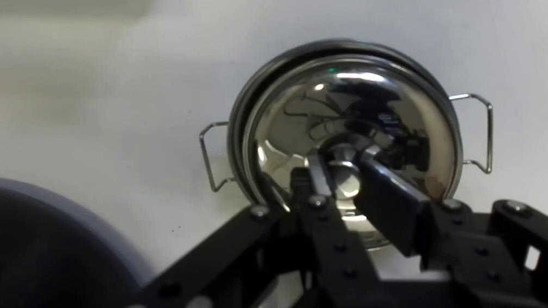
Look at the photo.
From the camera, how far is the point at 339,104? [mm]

164mm

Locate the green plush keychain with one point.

no green plush keychain visible

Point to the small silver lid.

339,106

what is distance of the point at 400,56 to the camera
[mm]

155mm

